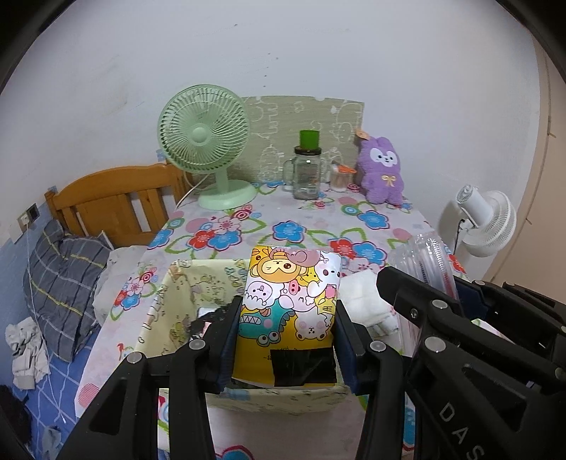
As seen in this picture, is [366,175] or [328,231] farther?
[366,175]

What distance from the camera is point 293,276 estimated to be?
11.1 cm

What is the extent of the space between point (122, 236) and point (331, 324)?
101.4cm

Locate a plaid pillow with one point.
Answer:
(60,269)

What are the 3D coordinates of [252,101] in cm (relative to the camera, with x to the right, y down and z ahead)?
(-9.7, -43.4, 53.4)

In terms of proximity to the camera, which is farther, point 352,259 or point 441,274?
point 352,259

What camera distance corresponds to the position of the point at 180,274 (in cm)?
24.6

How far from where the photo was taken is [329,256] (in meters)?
0.118

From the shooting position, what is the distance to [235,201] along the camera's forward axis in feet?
1.843

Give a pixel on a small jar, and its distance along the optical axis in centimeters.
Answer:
(340,177), 60.5 centimeters

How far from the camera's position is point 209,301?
283mm

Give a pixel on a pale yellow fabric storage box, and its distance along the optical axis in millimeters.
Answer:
(170, 311), 218 millimeters

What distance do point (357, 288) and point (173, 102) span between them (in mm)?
505

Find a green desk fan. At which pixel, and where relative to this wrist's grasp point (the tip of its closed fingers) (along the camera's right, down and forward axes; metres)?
[205, 142], offset (-0.168, -0.257, 0.269)

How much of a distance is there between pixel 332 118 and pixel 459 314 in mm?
663

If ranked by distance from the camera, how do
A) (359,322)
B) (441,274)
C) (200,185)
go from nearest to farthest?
(441,274)
(359,322)
(200,185)

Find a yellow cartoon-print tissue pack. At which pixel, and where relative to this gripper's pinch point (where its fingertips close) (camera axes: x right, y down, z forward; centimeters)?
[288,304], offset (0.2, -0.7, -2.8)

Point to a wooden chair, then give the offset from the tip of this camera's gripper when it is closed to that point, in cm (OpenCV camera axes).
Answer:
(113, 202), offset (-70.1, -22.0, 54.3)

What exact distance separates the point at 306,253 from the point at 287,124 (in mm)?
598

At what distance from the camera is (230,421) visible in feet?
0.589

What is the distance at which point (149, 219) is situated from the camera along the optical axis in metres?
0.741

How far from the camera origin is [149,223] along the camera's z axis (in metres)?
0.753

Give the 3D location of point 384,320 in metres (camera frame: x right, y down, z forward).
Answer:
(0.132, 0.096, 0.255)
